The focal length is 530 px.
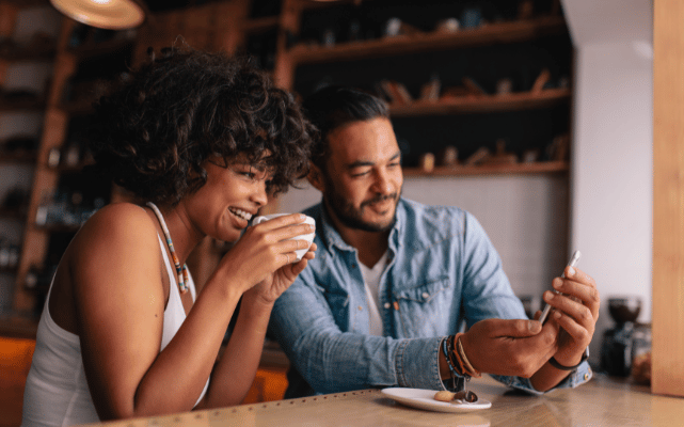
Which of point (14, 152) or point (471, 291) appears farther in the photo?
point (14, 152)

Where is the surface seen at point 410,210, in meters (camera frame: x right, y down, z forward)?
(0.22, -0.01, 1.70)

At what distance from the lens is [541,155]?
3.51 meters

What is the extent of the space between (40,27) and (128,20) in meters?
3.75

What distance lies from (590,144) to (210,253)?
2753 millimetres

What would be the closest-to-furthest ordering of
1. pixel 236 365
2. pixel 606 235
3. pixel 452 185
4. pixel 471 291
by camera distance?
pixel 236 365
pixel 471 291
pixel 606 235
pixel 452 185

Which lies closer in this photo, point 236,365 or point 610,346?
point 236,365

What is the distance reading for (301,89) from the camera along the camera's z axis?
172 inches

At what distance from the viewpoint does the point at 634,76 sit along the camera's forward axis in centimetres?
317

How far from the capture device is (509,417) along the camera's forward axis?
91 cm

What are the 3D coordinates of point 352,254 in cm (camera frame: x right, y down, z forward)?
(3, 13, 160)

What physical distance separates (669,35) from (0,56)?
238 inches

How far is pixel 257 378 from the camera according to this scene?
2.76 m

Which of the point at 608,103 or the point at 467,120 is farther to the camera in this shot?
the point at 467,120

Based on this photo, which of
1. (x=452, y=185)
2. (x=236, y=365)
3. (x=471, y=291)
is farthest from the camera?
(x=452, y=185)

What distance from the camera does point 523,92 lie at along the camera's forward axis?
11.4ft

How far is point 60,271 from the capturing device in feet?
3.51

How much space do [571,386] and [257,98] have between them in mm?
1027

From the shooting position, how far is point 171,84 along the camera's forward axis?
1247 millimetres

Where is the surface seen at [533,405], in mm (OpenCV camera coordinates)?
(381, 382, 1048)

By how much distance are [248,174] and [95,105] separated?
1.55 ft

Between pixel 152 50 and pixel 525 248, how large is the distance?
2811 mm

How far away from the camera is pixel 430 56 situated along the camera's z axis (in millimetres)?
4000
